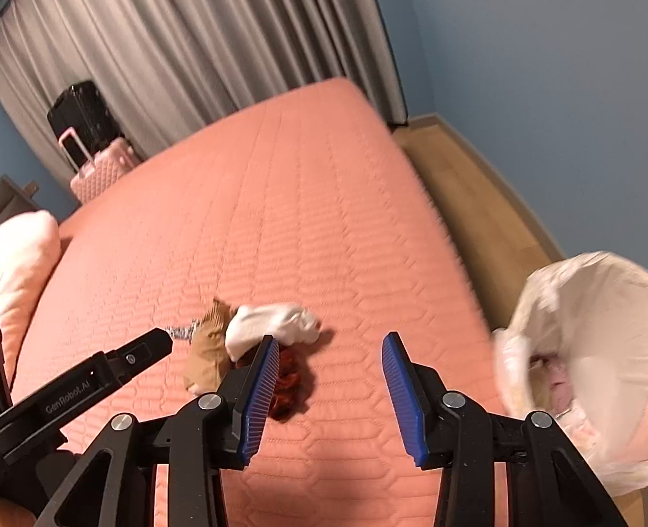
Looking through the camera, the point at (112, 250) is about 68.9 centimeters away.
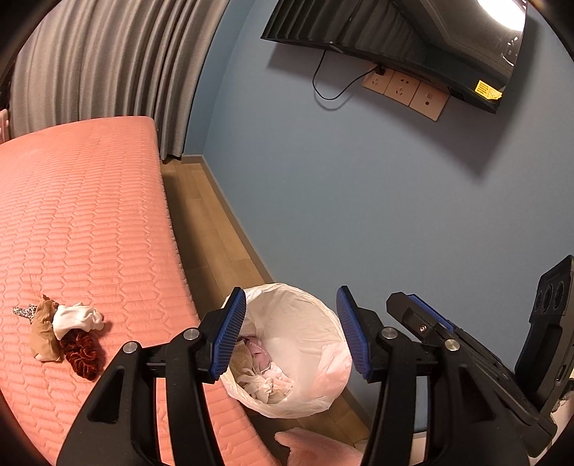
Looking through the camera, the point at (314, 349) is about 42.8 centimeters away.
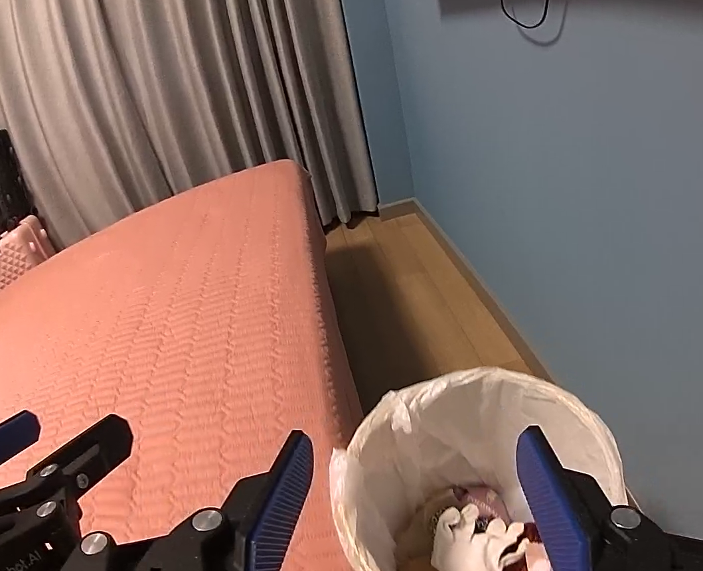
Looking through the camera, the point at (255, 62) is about 147.7 centimeters away.
